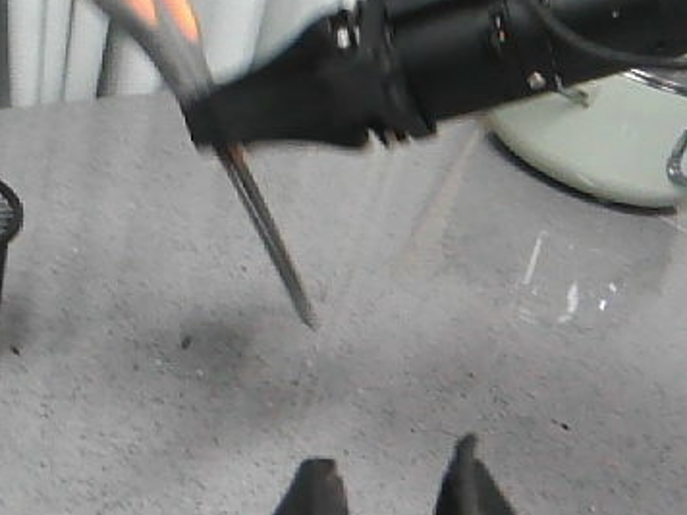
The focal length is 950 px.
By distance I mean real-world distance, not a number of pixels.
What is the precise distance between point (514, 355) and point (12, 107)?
442mm

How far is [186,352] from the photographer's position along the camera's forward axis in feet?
1.840

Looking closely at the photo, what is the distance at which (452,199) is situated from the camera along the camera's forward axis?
0.843 meters

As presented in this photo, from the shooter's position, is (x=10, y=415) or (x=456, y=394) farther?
(x=456, y=394)

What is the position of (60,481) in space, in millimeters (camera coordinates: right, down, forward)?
(-131, 104, 452)

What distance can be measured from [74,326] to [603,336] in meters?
0.383

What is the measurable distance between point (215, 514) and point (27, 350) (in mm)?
145

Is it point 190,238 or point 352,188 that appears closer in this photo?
point 190,238

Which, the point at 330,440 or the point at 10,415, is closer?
the point at 10,415

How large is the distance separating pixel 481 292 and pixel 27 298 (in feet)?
1.063

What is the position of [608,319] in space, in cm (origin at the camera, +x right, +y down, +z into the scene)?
(20.8, 4.8, 73.4)

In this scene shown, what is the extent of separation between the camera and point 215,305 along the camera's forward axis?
609 millimetres

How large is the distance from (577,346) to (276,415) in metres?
0.260

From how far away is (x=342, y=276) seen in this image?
0.681 metres

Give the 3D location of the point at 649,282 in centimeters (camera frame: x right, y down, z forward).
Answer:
(26.4, 2.2, 80.9)

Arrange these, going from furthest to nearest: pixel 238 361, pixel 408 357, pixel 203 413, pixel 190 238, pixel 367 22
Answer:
pixel 190 238, pixel 408 357, pixel 238 361, pixel 203 413, pixel 367 22

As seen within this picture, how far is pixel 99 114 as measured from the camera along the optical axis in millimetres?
789

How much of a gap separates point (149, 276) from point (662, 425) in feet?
1.159

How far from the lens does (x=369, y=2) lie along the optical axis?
329mm

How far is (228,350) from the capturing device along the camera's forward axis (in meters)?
0.574

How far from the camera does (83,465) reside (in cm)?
46.4

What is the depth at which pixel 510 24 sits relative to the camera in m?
0.318

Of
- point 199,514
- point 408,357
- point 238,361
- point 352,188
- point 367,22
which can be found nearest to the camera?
point 367,22
